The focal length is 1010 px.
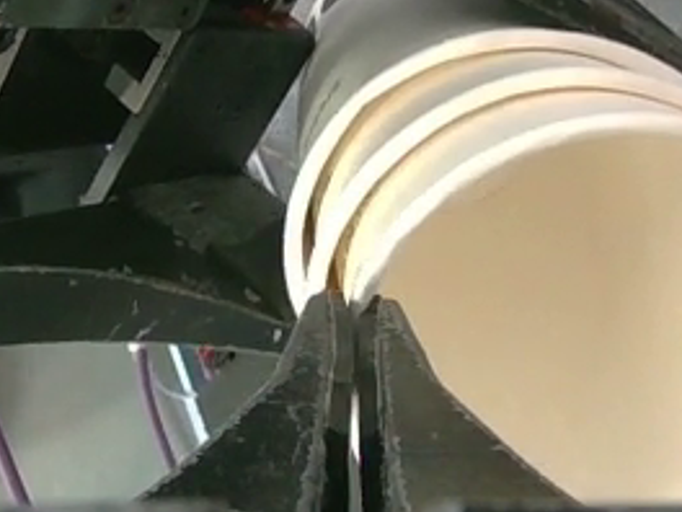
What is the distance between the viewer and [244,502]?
0.261 ft

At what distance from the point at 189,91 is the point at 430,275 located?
0.208ft

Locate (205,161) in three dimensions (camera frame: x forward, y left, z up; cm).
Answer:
(23.0, 3.1, 2.2)

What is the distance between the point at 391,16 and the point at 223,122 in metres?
0.050

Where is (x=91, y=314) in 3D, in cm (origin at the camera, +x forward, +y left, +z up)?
(19.1, 4.6, -1.1)

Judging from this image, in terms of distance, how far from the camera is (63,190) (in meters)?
0.215

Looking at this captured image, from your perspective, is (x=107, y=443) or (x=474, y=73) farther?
(x=107, y=443)

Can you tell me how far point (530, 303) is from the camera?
194 millimetres

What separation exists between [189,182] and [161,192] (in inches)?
0.41

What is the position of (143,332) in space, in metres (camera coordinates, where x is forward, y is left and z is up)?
(0.199, 0.038, -0.014)

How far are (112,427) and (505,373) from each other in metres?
0.501

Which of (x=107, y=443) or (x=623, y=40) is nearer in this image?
(x=623, y=40)

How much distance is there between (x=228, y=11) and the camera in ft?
0.676

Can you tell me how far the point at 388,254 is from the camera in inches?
5.76

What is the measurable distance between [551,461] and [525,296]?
31mm

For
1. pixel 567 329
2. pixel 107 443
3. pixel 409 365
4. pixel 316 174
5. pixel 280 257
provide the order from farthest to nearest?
pixel 107 443
pixel 280 257
pixel 567 329
pixel 316 174
pixel 409 365

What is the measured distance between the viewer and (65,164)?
21.3cm

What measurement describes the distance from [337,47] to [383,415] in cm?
12.0

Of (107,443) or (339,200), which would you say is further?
(107,443)

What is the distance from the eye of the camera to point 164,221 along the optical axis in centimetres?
21.0

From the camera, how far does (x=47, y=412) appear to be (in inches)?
28.11

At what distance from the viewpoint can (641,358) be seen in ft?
0.620

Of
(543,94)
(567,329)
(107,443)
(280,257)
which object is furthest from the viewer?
(107,443)
